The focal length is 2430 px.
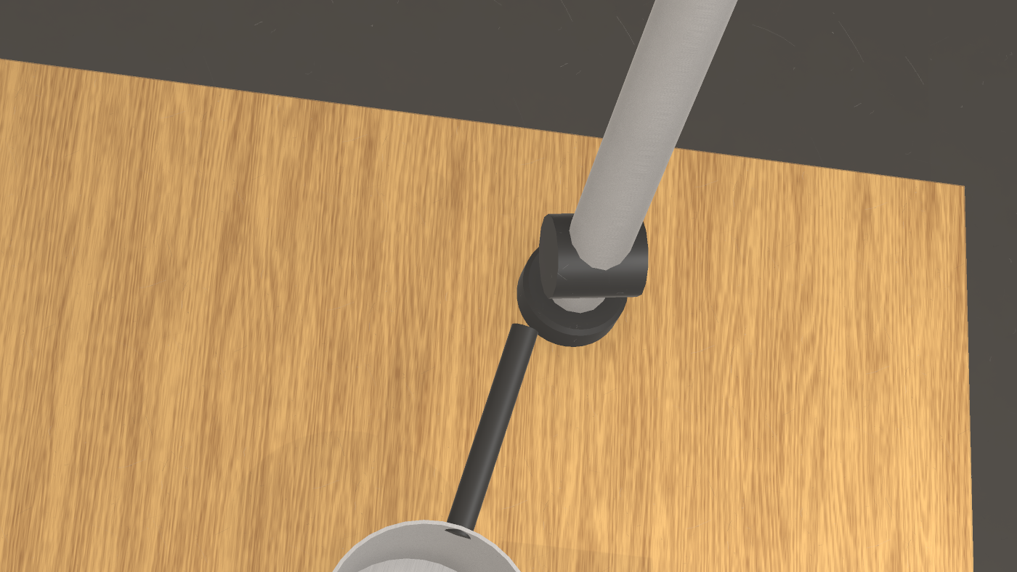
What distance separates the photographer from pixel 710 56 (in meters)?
1.71

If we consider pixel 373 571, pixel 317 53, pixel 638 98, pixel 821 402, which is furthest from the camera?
pixel 317 53

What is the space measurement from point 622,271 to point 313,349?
0.27m

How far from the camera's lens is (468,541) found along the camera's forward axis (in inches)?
74.10

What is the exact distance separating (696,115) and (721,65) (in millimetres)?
79

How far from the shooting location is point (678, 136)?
1.80m

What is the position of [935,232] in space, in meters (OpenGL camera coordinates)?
(0.378, 0.047, -2.152)

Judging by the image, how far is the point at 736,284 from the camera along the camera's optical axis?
209.5 cm

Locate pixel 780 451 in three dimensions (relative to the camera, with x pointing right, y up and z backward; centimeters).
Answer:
(22.9, -13.9, -204.5)

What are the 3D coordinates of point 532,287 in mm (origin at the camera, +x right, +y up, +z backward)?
(20, -1, -2019)

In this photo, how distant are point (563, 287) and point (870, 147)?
3.714 feet

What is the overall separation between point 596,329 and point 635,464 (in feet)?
0.38

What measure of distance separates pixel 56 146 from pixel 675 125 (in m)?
0.56

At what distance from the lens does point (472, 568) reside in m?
1.92

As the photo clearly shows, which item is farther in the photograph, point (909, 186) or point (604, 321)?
point (909, 186)

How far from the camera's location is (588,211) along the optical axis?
1888 millimetres

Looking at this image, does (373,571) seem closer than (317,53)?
Yes

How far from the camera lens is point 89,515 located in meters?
1.91

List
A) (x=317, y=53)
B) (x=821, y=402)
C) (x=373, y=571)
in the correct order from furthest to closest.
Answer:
1. (x=317, y=53)
2. (x=821, y=402)
3. (x=373, y=571)

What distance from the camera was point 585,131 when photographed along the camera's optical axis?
292.2 centimetres

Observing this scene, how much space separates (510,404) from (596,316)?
16.0 cm

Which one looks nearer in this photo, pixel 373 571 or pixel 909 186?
pixel 373 571

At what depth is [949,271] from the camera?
7.021ft
